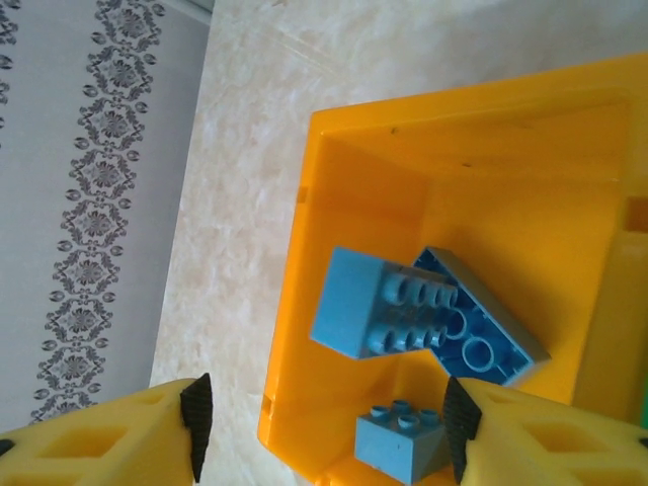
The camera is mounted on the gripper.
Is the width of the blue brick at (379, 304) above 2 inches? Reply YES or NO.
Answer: NO
